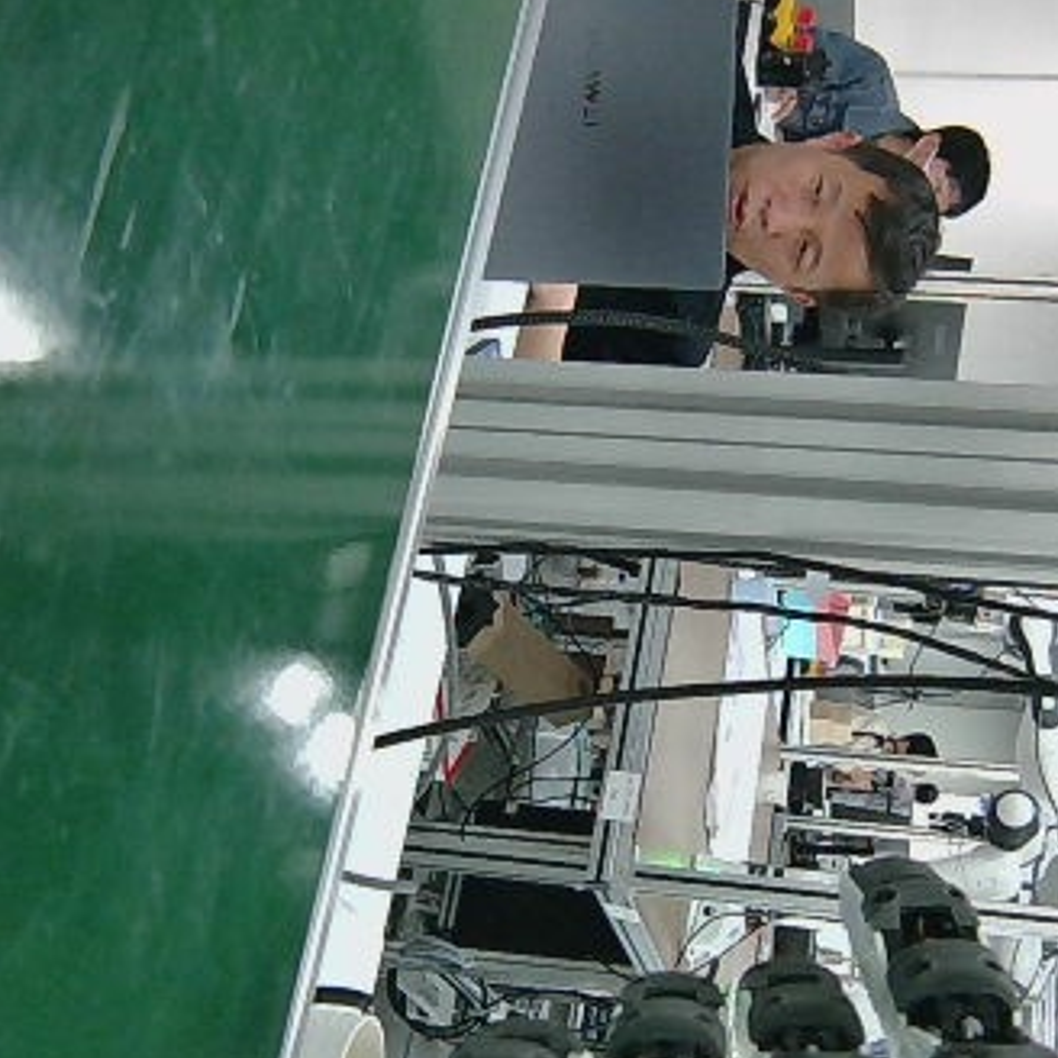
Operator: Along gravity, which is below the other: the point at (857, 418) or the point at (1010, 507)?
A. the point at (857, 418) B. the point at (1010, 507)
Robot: A
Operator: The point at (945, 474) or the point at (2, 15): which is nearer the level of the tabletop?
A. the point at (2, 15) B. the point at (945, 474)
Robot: A
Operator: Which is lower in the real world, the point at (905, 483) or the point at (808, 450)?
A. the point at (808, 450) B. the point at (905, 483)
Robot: A
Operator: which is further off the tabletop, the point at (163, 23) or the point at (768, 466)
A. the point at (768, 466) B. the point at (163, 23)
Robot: A
